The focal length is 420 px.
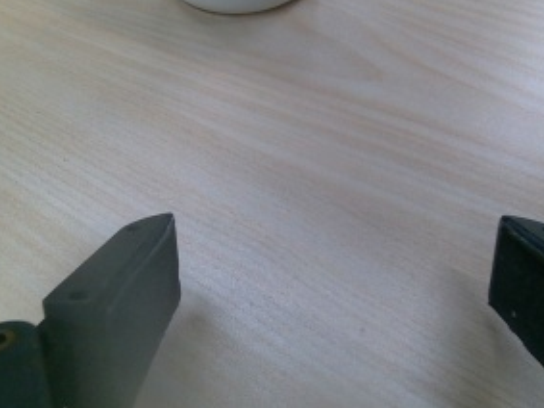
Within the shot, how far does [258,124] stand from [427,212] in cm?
6.2

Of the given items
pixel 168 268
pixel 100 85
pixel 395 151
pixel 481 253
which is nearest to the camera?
pixel 168 268

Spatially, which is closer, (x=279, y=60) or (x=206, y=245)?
(x=206, y=245)

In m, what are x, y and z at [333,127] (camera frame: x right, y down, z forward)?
(0.021, -0.025, 0.139)

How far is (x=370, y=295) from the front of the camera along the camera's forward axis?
0.356 feet

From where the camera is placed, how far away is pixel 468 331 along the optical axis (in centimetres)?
10.2

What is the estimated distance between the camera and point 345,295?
0.357 feet

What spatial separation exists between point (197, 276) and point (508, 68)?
134 mm

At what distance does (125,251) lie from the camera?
0.08 meters

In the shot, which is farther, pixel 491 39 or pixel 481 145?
pixel 491 39

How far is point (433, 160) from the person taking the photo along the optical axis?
13.0cm

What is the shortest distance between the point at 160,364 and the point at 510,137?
0.13 m

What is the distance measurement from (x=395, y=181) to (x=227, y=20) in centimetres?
9.9

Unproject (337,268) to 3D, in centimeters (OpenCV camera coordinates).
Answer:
(1.8, 1.8, 11.3)

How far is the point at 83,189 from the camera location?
0.13m

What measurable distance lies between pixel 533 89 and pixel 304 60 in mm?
83

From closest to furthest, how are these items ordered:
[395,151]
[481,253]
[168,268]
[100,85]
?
[168,268] → [481,253] → [395,151] → [100,85]

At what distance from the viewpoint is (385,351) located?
0.10 meters

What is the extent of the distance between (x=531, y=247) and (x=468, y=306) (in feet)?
0.12

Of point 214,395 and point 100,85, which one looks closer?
point 214,395

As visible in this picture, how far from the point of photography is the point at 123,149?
0.14 m

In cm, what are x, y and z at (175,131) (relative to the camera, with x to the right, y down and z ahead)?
(-3.2, -2.4, 14.2)

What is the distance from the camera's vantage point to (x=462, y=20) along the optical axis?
0.17 metres
